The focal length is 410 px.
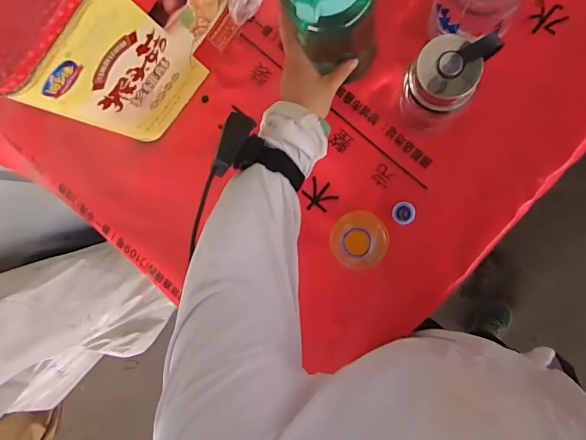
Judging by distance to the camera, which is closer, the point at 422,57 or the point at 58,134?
the point at 422,57

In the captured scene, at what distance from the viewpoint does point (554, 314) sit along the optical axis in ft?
4.711

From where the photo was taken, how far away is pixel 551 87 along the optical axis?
1.801ft

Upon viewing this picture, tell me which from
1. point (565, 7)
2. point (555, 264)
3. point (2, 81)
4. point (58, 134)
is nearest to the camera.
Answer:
point (2, 81)

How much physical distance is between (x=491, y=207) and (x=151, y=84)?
482 mm

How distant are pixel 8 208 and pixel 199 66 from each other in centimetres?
77.6

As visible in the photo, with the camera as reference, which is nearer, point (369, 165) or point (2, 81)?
point (2, 81)

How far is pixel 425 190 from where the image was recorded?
0.574 meters

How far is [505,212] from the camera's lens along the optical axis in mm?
543

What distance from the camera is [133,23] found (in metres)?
0.440

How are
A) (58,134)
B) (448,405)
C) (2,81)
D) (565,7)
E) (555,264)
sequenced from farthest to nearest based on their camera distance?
(555,264), (58,134), (565,7), (2,81), (448,405)

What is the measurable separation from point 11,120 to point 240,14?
47.1cm

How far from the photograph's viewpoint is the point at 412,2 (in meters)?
0.577

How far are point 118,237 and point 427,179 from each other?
483mm

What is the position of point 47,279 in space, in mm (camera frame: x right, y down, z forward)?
(-624, 153, 1083)

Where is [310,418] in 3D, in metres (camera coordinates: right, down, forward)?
(0.012, 0.132, 0.269)

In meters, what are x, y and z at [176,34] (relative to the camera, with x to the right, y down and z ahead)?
(-0.141, -0.226, 0.506)

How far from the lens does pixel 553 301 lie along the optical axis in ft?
4.722

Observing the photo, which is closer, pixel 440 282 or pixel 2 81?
pixel 2 81

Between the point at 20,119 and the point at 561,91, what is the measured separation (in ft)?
2.817

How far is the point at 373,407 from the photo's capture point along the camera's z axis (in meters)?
0.288

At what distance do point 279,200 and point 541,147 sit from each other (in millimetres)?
388

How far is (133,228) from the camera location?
66.1 cm
